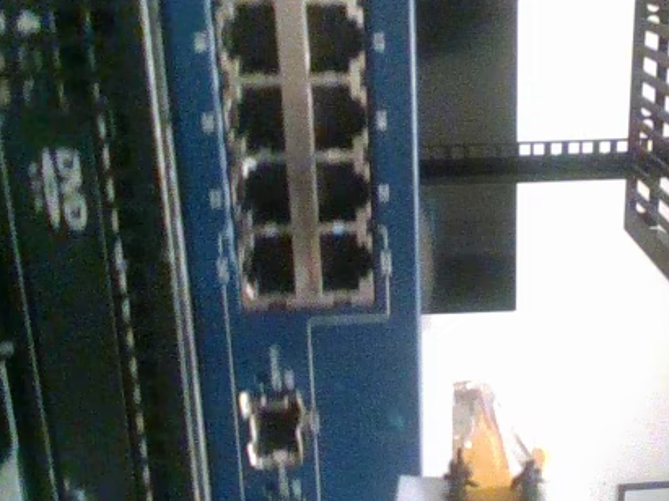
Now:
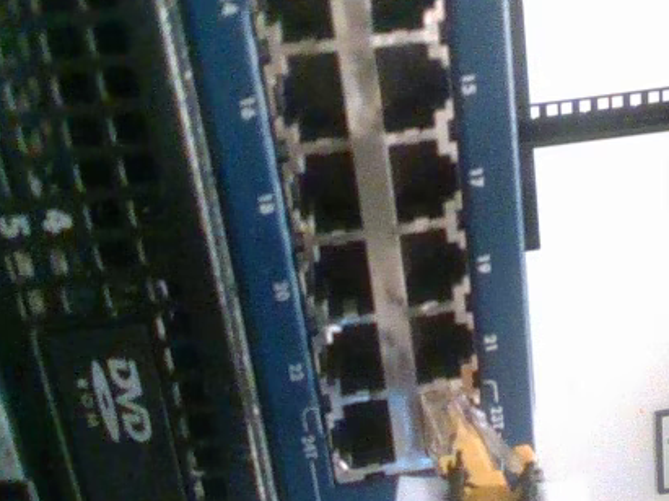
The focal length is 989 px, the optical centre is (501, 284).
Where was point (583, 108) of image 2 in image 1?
[554, 150]
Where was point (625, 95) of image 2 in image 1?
[593, 142]
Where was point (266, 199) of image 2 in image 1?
[200, 35]
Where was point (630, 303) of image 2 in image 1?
[600, 372]
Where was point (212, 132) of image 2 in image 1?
out of view
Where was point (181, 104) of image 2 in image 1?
out of view
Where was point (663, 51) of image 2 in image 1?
hidden
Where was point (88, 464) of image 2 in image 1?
[31, 243]
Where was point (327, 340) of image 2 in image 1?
[246, 172]
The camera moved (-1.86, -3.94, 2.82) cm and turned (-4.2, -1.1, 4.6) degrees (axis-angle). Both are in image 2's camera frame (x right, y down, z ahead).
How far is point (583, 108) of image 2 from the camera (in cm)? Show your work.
Same point in image 1: (554, 150)
Lens distortion: small
Corrected for the turn = (554, 150) rotated by (4.2, 1.1, -4.6) degrees = (560, 71)
Disparity in y = 71 - 108 = -37 px
Pixels from centre = 71 - 284 = -213 px
Depth = (focal length * move down - pixels from centre * move ahead) / disparity = (989 * (-3.94) - (-213) * 2.82) / (-37) = (-3896.66 - (-600.66)) / (-37) = -3296 / (-37) = 89.1 cm
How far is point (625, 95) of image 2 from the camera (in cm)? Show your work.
Same point in image 1: (593, 142)
Lens distortion: small
Corrected for the turn = (593, 142) rotated by (4.2, 1.1, -4.6) degrees = (599, 59)
Disparity in y = 59 - 95 = -36 px
Pixels from centre = 59 - 284 = -225 px
Depth = (focal length * move down - pixels from centre * move ahead) / disparity = (989 * (-3.94) - (-225) * 2.82) / (-36) = (-3896.66 - (-634.5)) / (-36) = -3262.16 / (-36) = 90.6 cm
